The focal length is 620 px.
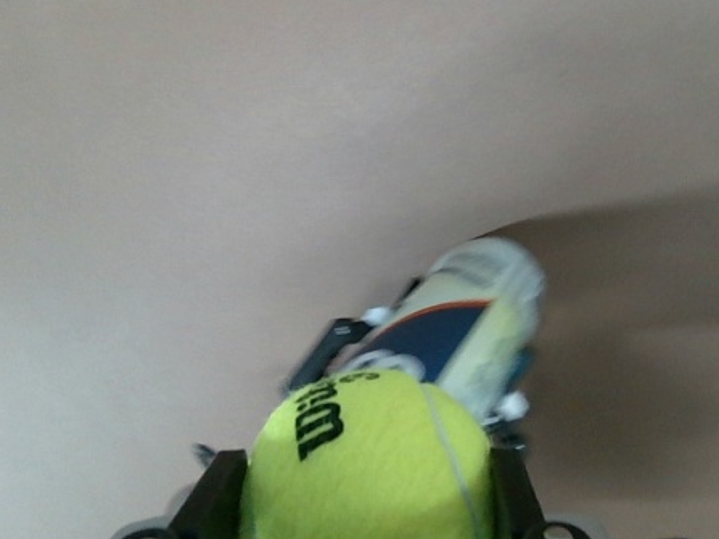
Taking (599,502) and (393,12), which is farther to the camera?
(599,502)

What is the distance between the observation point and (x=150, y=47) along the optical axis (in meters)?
0.486

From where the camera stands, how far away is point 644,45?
308mm

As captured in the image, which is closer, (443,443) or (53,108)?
(443,443)

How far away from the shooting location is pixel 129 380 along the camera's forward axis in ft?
2.292

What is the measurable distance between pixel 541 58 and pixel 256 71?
0.205 meters

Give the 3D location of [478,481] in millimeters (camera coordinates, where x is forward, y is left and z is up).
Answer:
(142, -27, -48)

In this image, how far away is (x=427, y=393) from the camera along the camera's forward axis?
0.511 feet

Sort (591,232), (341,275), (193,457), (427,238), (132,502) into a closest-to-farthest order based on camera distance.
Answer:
1. (591,232)
2. (427,238)
3. (341,275)
4. (193,457)
5. (132,502)

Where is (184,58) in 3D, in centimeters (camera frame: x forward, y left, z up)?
(47.4, 13.1, 15.9)

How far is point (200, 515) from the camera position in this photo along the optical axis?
129 millimetres

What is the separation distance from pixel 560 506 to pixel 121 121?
472 millimetres

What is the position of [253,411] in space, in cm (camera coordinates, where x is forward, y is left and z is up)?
(61.0, 10.0, -13.5)

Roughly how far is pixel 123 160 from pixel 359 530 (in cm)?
49.6

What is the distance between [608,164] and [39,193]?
1.806 feet

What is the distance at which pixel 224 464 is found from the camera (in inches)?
5.93

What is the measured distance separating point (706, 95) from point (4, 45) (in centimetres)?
58.1

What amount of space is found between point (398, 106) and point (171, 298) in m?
0.313

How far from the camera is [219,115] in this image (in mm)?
478

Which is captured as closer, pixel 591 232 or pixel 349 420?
pixel 349 420

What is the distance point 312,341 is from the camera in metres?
0.527

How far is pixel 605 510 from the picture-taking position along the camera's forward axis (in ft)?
1.466

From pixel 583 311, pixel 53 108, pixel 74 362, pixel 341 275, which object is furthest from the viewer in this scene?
pixel 74 362
